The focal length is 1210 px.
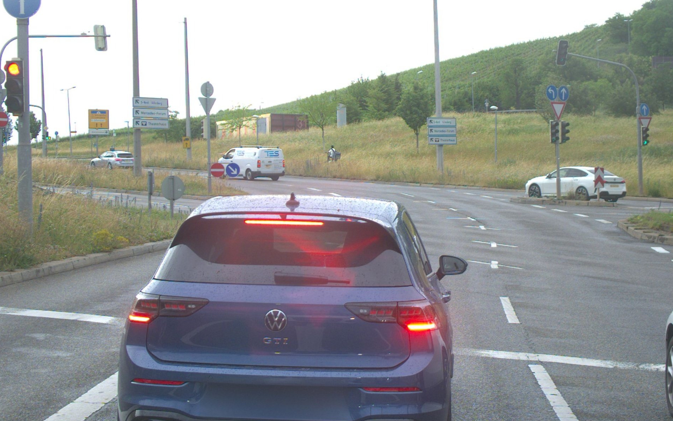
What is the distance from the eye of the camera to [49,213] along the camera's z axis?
20.4m

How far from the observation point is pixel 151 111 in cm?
5942

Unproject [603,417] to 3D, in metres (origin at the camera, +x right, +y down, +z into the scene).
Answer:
(1.81, 1.39, 8.23)

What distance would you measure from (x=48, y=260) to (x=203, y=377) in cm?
1228

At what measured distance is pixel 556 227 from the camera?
103 feet

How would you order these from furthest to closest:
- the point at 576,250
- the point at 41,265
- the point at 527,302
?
the point at 576,250, the point at 41,265, the point at 527,302

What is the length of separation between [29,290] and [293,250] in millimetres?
10388

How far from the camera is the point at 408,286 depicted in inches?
226

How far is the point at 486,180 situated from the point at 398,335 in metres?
58.1

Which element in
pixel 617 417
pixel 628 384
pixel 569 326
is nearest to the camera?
pixel 617 417

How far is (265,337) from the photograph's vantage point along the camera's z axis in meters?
5.76

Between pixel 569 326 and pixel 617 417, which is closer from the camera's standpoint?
pixel 617 417

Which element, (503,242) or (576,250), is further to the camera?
(503,242)

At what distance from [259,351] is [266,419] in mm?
335

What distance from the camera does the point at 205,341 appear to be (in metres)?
5.82

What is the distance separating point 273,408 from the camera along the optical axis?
5723 mm

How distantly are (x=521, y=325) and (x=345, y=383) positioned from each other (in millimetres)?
8016

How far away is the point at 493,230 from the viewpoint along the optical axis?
1198 inches

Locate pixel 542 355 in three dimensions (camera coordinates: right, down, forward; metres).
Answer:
(1.94, 1.35, 11.37)

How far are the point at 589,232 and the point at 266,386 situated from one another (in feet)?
83.3

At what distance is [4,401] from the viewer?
835 cm

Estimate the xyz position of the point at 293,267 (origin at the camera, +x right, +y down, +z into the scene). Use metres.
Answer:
(-0.21, 0.27, 5.82)
